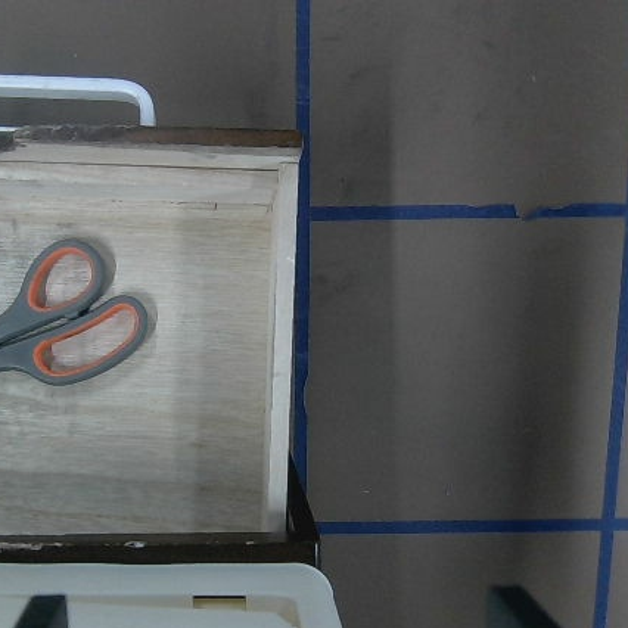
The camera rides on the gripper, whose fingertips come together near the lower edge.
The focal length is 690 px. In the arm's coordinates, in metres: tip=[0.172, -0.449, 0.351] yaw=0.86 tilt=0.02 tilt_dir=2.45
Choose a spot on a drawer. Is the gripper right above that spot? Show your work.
Drawer: at (283, 338)
Where the gripper would land: (246, 424)
Offset right in the picture ≈ 0.019 m
Offset up in the picture ≈ 0.050 m
Picture right, in the arm's axes = (cos(yaw), sin(yaw)) = (cos(0.86), sin(0.86)) = (0.652, 0.758)
Picture up, in the arm's axes = (-sin(yaw), cos(yaw)) = (-0.758, 0.652)
Move = offset right · picture right + offset up · picture up = 0.019 · (0.652, 0.758) + 0.050 · (-0.758, 0.652) = (-0.026, 0.047) m
Target = tip + move = (0.172, -0.449) + (-0.026, 0.047) = (0.146, -0.402) m
Length of the move = √((-0.026)² + 0.047²) = 0.054 m
Lined up (within 0.02 m)? 0.054 ≥ 0.02, so no
